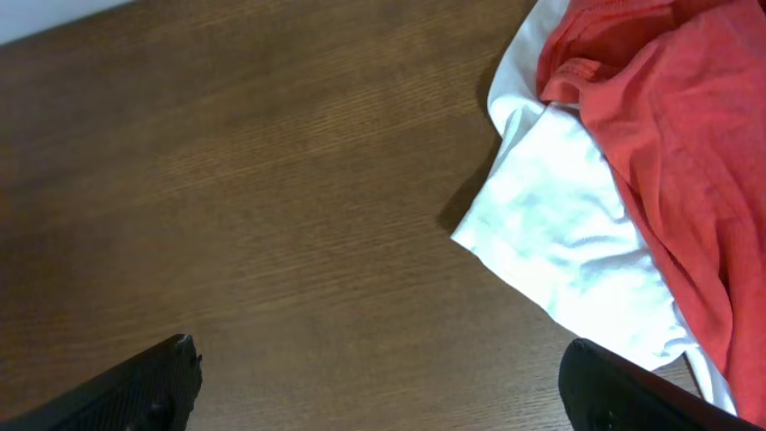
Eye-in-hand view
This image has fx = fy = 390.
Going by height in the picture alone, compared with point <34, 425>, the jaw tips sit higher.
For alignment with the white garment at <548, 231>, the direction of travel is right.
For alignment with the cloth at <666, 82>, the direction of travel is right.
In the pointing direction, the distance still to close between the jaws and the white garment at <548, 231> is 13.8 centimeters.
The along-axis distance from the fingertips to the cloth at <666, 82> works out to 14.7 centimeters.
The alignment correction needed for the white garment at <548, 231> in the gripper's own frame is 10.1 centimeters right and 3.6 centimeters down.
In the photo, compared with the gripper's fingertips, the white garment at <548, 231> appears higher.
